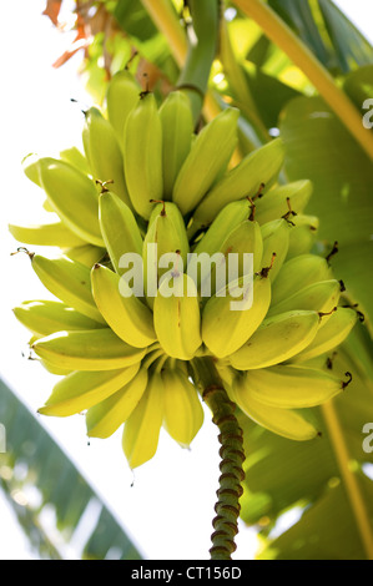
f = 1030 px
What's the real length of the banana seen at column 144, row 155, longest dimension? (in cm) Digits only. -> 12.9
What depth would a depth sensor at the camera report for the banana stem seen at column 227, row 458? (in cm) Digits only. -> 90.4
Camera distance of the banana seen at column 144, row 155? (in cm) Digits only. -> 105.8
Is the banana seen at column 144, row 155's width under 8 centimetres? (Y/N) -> Y
